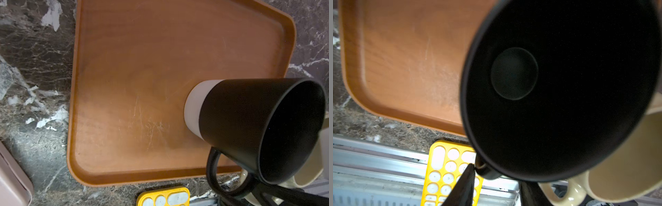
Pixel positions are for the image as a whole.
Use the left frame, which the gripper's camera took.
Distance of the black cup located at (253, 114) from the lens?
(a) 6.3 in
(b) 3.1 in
(a) 6.3 in

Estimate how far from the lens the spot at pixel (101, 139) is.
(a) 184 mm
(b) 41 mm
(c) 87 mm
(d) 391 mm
(a) 184 mm

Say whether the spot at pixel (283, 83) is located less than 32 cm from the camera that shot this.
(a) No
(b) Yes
(b) Yes

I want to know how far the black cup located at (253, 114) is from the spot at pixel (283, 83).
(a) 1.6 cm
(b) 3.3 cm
(b) 3.3 cm

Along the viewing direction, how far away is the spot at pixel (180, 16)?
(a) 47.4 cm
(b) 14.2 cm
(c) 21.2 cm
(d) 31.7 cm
(c) 21.2 cm

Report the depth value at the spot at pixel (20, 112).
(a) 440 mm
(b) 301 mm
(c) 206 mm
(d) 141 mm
(d) 141 mm

